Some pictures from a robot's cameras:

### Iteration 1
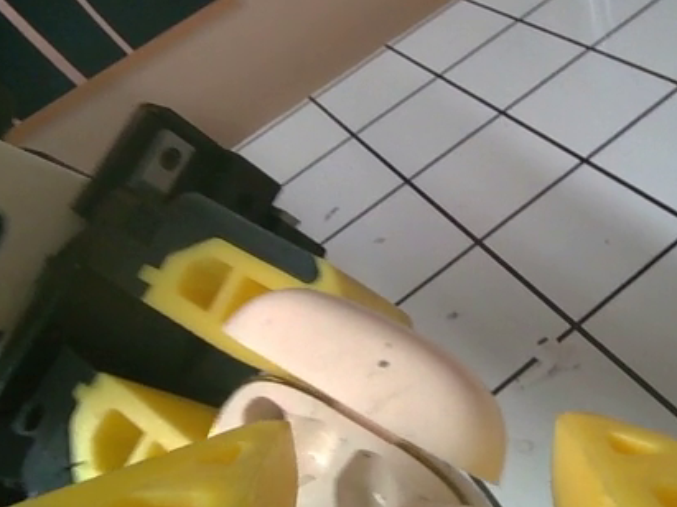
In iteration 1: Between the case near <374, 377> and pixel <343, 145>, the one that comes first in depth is the case near <374, 377>.
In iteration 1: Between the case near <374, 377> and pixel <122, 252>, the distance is 75 mm.

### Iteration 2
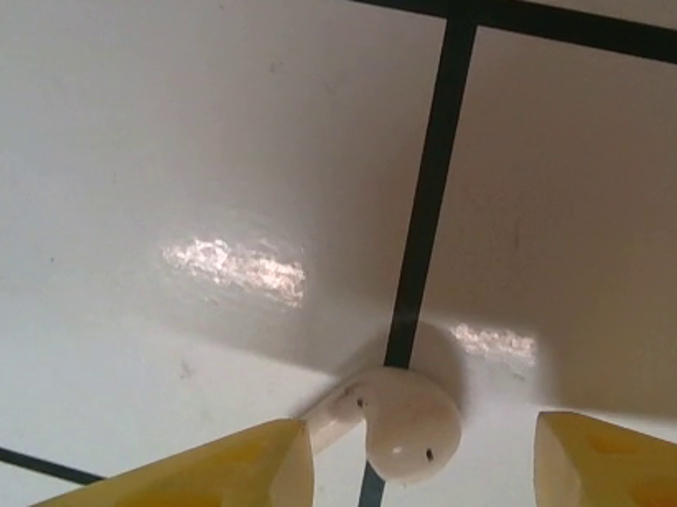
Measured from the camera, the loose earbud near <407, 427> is 101 mm away.
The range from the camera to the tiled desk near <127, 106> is 98 mm.

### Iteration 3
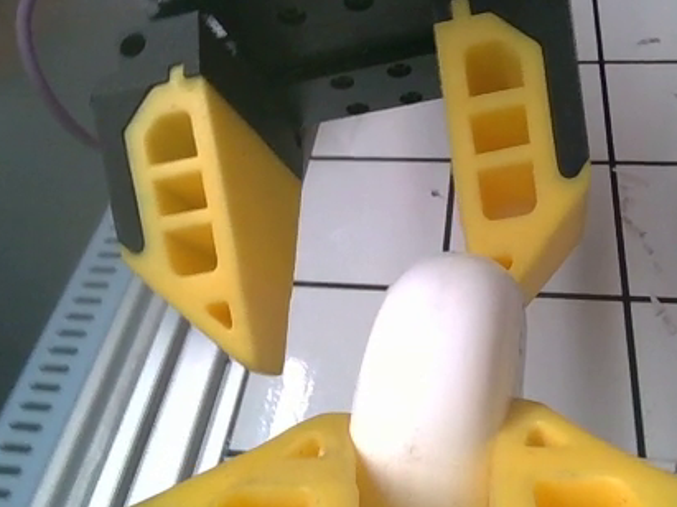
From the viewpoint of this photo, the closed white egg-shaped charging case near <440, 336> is 82 mm away.
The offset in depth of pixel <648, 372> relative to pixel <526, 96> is 197 mm.
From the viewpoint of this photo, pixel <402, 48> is 157 mm away.
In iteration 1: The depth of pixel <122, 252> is 147 mm.
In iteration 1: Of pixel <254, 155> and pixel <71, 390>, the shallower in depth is pixel <71, 390>.
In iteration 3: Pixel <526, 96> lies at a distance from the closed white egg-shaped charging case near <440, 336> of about 57 mm.
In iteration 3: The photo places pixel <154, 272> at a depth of 139 mm.
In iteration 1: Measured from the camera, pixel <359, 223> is 517 mm away.
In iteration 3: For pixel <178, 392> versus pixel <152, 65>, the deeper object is pixel <178, 392>.
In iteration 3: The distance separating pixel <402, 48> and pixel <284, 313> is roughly 70 mm.
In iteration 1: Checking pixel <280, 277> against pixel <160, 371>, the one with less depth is pixel <280, 277>.
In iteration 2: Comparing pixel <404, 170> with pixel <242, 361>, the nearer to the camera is pixel <404, 170>.
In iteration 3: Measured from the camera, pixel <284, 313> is 148 mm away.
